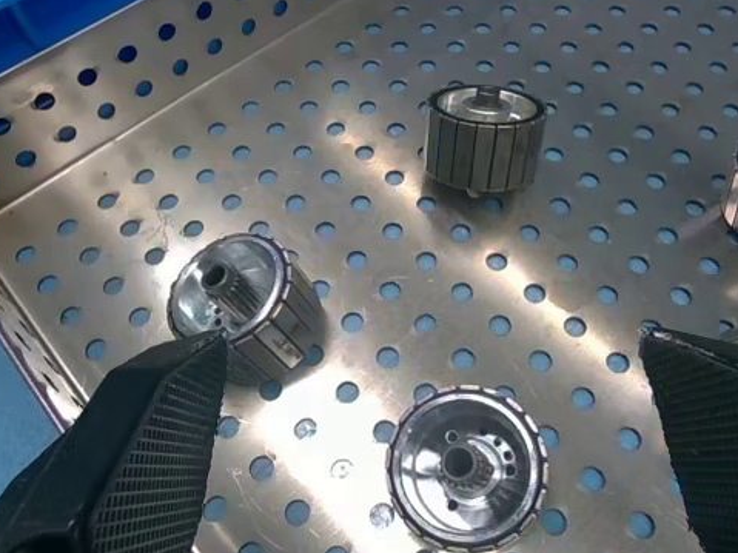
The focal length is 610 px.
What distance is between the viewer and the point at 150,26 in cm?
20.7

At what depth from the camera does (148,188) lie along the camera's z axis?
0.711 feet

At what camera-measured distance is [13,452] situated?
183mm

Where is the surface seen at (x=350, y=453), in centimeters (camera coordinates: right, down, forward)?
(-0.5, 5.0, 17.0)

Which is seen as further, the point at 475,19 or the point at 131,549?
the point at 475,19

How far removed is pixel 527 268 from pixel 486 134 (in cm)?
4.5

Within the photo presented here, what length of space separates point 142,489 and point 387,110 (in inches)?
7.39

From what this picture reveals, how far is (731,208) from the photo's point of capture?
197 millimetres

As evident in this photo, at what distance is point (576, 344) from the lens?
183 mm

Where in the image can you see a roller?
(469, 467)

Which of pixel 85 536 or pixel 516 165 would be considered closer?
pixel 85 536

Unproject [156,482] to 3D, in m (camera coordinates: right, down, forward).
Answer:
(-0.025, 0.024, 0.071)

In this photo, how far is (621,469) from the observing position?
0.539 ft

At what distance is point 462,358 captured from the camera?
0.183m

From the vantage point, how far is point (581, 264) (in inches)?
7.75

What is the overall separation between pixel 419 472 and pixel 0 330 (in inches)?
4.19

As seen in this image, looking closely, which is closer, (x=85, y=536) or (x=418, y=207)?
(x=85, y=536)
